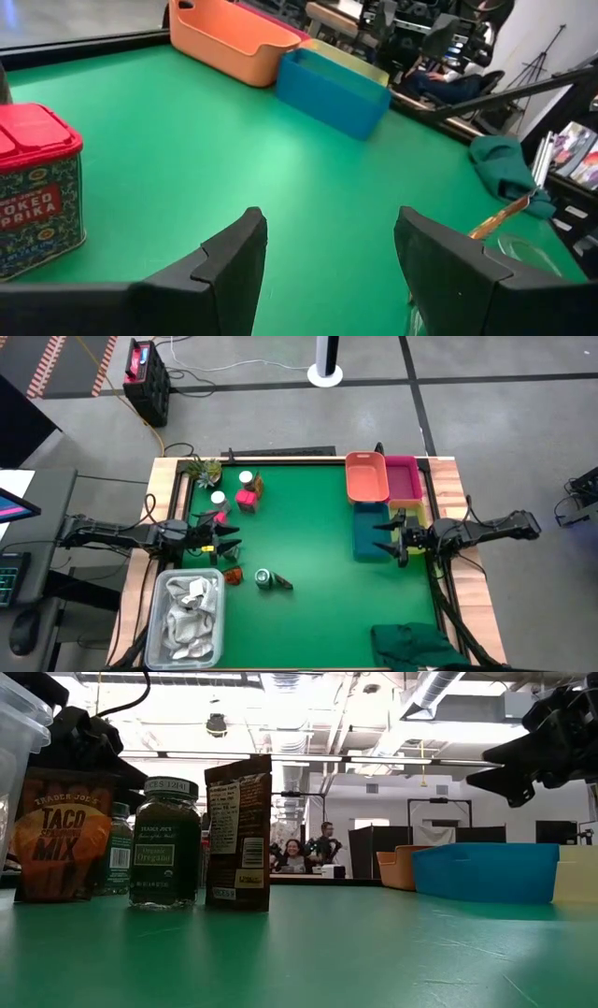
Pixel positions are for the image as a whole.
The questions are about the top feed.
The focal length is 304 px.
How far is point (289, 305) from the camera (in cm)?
22.5
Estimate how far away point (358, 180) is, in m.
0.406
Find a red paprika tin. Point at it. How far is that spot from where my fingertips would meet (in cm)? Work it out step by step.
Where the fingertips would meet: pixel (329, 224), depth: about 11.0 cm
Red paprika tin: pixel (33, 191), depth: about 15.3 cm
Ahead = object depth - fingertip depth = 15.3 - 11.0 = 4.3 cm
Right of the fingertips: about -14.7 cm
Down from the fingertips: about -0.9 cm
Total distance = sqrt(ahead^2 + right^2 + down^2) = sqrt(4.3^2 + (-14.7)^2 + (-0.9)^2) = 15.3 cm
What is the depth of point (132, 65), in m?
0.431
